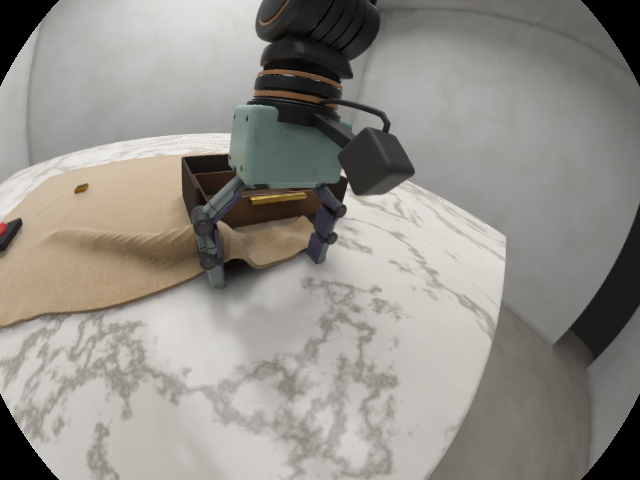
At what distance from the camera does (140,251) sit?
15.8 centimetres

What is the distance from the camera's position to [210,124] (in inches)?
56.40

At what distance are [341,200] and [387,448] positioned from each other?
0.991 ft

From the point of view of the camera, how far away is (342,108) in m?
2.170

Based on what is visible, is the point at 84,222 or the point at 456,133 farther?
the point at 456,133

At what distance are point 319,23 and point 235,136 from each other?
0.096 m

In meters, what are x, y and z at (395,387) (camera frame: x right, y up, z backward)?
(0.055, -0.108, -0.124)

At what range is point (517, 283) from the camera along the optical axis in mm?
1319

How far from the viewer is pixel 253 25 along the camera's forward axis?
1076mm

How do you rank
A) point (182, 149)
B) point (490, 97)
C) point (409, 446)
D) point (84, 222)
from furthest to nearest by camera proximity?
point (490, 97)
point (182, 149)
point (84, 222)
point (409, 446)

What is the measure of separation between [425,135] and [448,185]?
21.53 inches

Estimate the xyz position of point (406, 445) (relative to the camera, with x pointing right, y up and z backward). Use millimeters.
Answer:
(56, -133, -84)

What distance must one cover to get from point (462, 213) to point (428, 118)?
1.615m

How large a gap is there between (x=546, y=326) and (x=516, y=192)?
1.303 meters

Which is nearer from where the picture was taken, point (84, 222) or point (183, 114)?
point (84, 222)

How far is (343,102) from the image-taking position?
0.097 metres

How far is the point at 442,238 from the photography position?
0.386 metres

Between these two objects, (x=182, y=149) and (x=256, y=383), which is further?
(x=182, y=149)

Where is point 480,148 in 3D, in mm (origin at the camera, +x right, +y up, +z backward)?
(1413, 806, -1389)

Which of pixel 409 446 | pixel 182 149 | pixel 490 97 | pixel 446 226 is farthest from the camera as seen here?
pixel 490 97

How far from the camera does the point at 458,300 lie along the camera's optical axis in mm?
225

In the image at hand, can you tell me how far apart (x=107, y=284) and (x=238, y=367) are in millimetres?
148

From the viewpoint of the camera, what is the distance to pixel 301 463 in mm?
72
